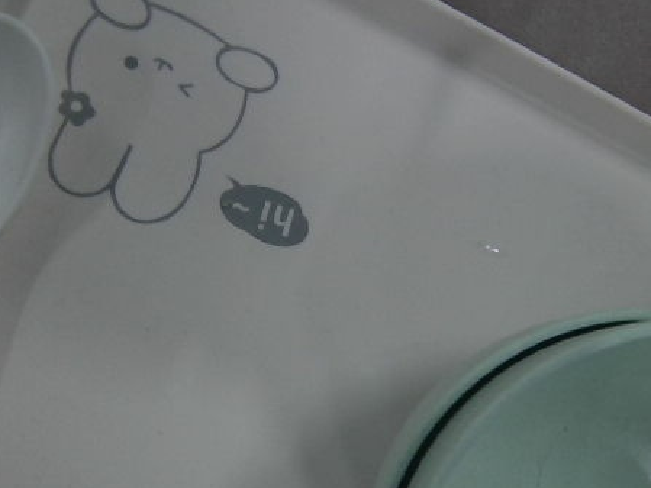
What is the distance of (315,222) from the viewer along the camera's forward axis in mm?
208

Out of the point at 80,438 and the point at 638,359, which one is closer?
the point at 638,359

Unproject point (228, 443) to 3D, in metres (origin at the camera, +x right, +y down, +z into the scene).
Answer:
(-0.029, 0.061, 0.204)

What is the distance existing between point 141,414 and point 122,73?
10.1cm

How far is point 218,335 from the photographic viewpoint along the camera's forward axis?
204mm

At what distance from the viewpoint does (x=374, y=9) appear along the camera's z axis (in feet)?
0.689

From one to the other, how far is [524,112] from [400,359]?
8.9cm

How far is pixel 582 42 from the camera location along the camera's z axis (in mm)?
223

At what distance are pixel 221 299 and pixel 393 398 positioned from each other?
0.204 feet

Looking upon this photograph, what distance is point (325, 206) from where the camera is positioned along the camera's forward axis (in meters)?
0.209

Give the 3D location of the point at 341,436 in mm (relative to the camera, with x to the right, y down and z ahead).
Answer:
(5, 60, 208)

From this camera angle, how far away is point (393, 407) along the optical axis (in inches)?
8.29

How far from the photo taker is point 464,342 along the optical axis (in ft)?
0.702

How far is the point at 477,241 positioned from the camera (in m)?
0.215

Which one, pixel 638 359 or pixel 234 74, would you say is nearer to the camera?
pixel 638 359

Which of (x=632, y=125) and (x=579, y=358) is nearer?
(x=579, y=358)

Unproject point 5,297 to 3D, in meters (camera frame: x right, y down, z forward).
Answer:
(-0.092, 0.015, 0.196)

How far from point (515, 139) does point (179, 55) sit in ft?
0.355

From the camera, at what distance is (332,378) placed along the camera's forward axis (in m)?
0.208

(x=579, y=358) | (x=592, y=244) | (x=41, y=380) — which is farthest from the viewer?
(x=592, y=244)

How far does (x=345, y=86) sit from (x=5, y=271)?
0.115 metres

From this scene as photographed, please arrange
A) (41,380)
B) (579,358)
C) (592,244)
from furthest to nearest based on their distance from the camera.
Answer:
1. (592,244)
2. (41,380)
3. (579,358)

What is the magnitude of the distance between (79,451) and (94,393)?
17 millimetres
